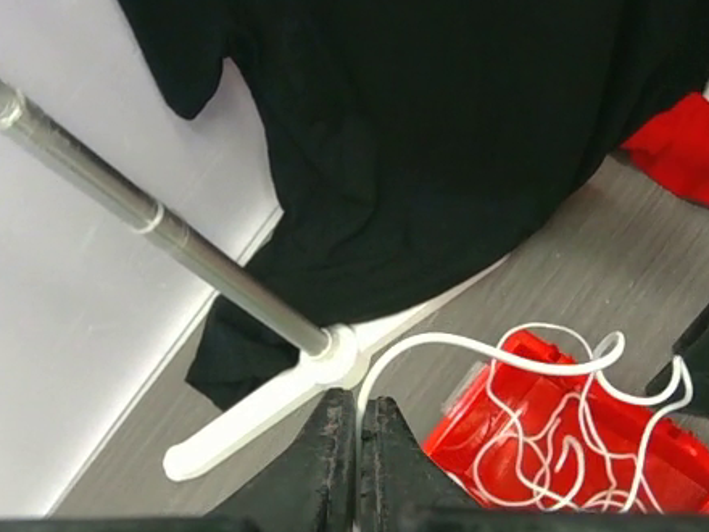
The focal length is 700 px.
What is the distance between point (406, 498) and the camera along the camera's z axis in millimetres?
85

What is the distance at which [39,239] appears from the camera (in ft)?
1.886

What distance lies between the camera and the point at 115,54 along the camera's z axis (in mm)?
557

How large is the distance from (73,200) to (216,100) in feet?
0.500

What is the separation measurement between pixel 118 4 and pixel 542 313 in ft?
1.324

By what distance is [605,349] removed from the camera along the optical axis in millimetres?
524

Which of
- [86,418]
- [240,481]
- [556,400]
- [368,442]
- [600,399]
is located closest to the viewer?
[368,442]

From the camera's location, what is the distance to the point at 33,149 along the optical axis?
355 millimetres

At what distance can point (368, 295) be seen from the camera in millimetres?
596

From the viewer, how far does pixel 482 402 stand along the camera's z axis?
0.490m

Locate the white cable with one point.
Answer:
(553, 431)

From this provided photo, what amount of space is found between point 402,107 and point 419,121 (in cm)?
1.7

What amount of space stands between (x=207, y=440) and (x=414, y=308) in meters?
0.223

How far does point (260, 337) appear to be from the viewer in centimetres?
62.5

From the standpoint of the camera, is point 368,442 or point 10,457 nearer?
point 368,442

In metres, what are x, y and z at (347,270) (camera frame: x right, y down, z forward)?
(-0.006, 0.005, 0.615)

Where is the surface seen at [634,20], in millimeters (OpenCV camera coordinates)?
(148, -129, 374)

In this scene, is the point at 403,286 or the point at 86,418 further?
the point at 86,418
